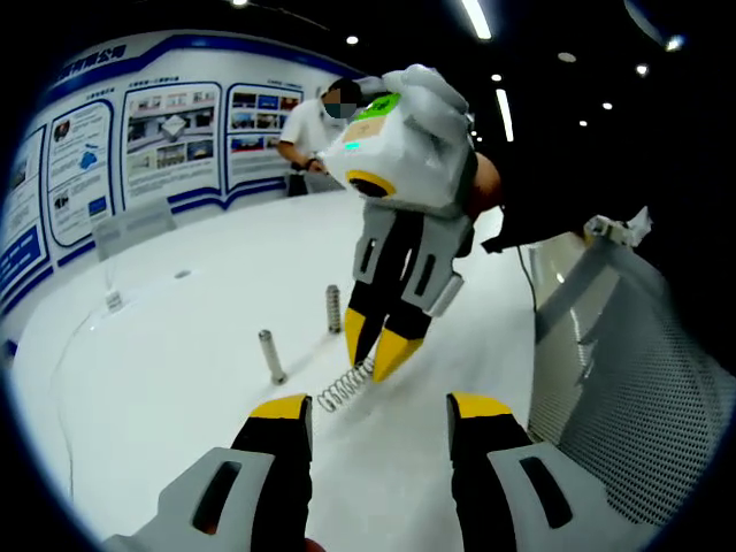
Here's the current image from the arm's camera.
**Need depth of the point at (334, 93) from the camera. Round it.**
About 111 cm from the camera.

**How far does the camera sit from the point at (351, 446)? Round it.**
16 cm.

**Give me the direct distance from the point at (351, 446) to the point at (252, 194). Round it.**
About 253 cm.

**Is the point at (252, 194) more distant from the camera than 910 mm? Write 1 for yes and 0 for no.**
1

